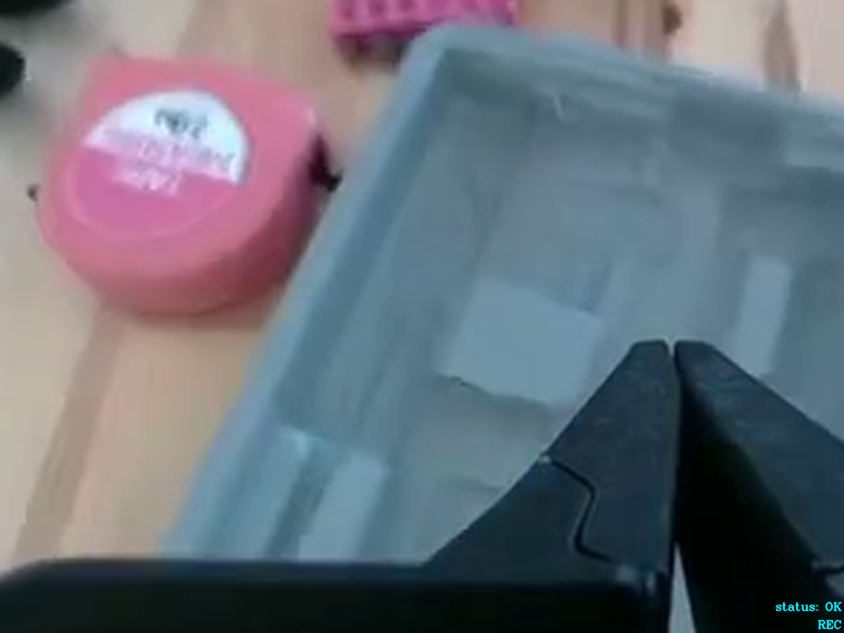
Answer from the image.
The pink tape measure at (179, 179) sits 8 inches from the camera.
